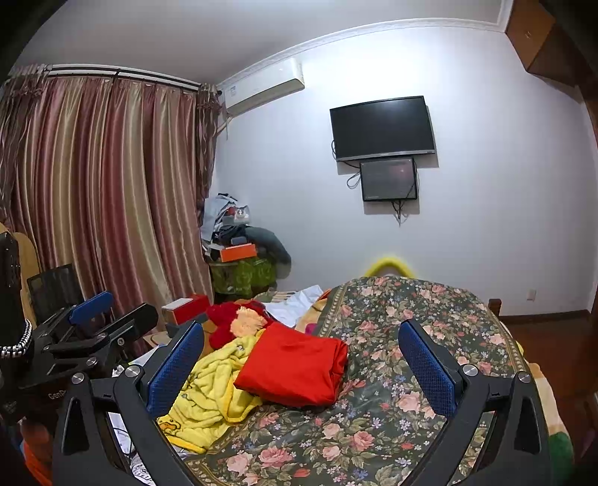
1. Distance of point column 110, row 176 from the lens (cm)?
129.1 cm
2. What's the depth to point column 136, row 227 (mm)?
1496 mm
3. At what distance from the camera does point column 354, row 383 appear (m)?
0.495 m
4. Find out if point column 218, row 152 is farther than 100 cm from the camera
Yes
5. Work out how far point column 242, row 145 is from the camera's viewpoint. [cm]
215.6 cm
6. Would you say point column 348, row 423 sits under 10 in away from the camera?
No
